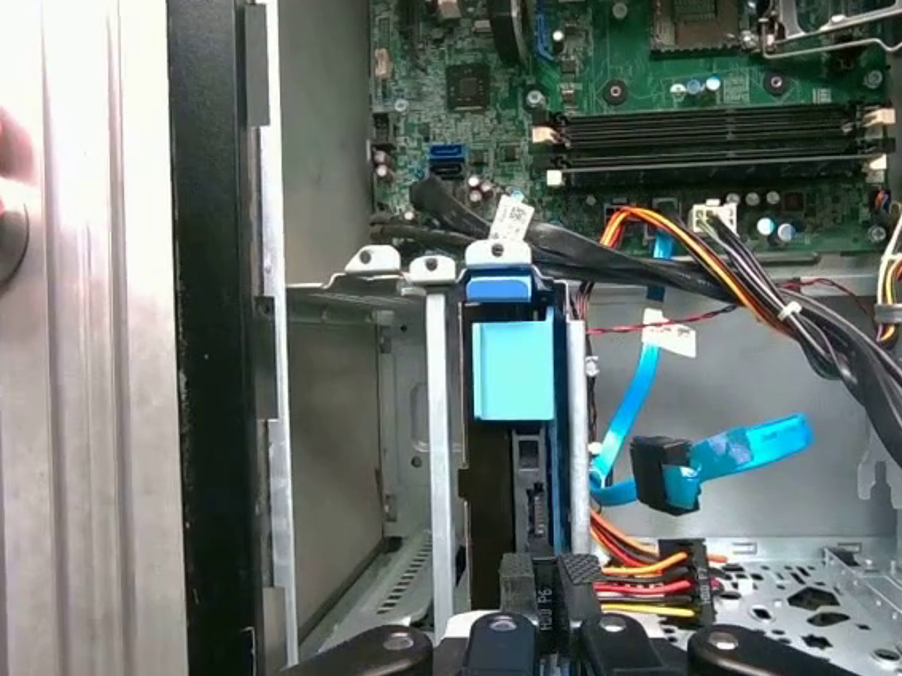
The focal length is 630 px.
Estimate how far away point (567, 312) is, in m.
0.180
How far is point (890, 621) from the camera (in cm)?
23.5
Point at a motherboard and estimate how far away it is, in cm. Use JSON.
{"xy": [578, 83], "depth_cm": 30.3}
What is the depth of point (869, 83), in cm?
28.8
